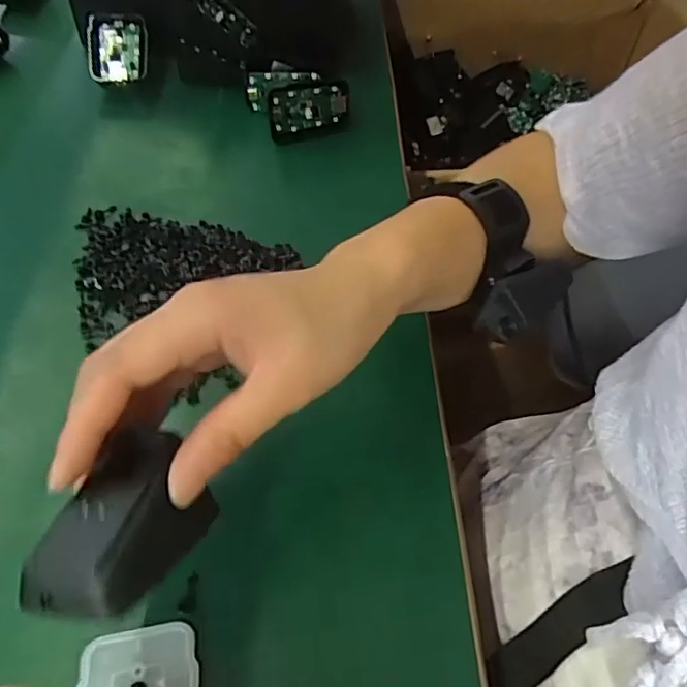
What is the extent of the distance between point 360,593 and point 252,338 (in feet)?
0.527

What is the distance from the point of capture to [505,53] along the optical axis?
2.848ft

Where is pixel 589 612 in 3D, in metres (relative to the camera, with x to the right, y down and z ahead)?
(0.114, 0.124, 0.270)

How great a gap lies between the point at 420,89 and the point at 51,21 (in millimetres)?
467

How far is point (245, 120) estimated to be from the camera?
1.608 feet

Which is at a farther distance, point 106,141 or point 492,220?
point 106,141

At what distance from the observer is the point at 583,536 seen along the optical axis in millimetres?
295

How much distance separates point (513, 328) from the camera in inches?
11.71

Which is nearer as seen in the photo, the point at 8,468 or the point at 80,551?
the point at 80,551

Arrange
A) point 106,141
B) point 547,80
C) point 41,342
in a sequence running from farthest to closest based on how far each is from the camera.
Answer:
point 547,80, point 106,141, point 41,342

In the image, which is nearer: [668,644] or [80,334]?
[668,644]

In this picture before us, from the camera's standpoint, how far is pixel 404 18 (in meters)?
0.820

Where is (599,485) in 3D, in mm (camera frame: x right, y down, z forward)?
(139, 76, 313)

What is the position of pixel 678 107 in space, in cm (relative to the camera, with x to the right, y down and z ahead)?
(15.1, -10.7, 25.3)

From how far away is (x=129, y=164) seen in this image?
44.9cm

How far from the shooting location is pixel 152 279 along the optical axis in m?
0.376

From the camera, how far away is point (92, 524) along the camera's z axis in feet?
0.694

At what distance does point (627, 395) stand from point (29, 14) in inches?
24.88

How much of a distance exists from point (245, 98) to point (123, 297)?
22.2 cm

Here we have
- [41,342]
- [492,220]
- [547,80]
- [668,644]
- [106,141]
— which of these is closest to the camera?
[668,644]

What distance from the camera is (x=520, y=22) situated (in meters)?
0.844

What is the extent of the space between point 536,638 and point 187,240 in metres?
0.306

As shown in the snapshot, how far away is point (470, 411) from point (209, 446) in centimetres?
49.9
